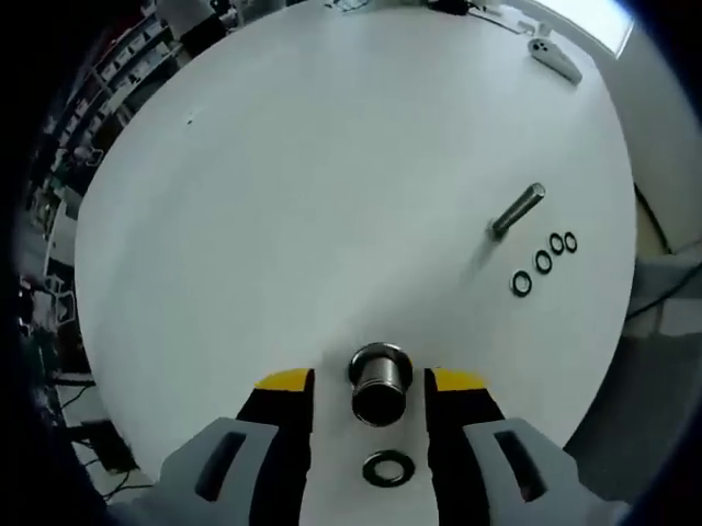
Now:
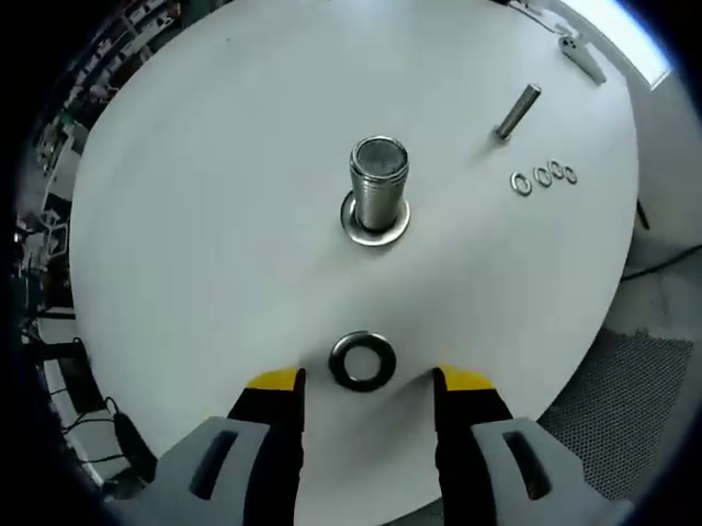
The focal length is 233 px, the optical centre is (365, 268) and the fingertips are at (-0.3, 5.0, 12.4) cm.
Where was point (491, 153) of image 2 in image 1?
[491, 254]
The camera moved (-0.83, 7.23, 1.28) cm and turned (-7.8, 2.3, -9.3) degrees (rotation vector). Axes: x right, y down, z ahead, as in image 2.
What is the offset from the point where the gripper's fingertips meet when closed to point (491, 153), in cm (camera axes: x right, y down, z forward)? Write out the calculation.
In image 1: (491, 254)
Lens distortion: too large to triangulate
Depth by eye ≈ 14.3 cm
Right of the camera ≈ 9.6 cm
Down from the camera ≈ -8.7 cm
Offset = (right, down, depth) − fingertips = (9.6, -8.7, 14.3) − (-0.3, 5.0, 12.4) = (9.9, -13.7, 1.9) cm
Between the fingers? no
